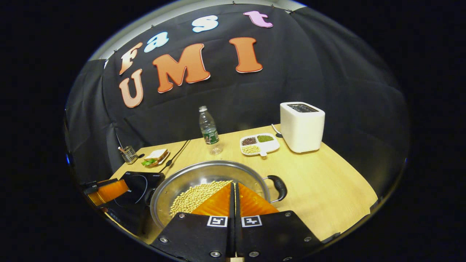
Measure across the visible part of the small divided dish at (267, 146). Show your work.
True size ≈ 16.0 cm
Edge pixels: (239, 144), (279, 144)
Apparent size = 279 - 239 = 40 px
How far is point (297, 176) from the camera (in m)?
0.272
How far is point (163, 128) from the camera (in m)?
0.707
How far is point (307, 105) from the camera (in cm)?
37.8
